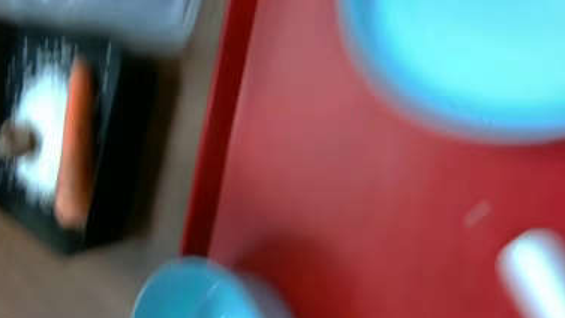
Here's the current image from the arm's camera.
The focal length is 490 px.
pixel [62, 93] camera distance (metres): 0.46
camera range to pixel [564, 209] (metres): 0.23
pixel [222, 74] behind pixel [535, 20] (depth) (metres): 0.10
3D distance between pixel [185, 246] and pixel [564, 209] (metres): 0.23
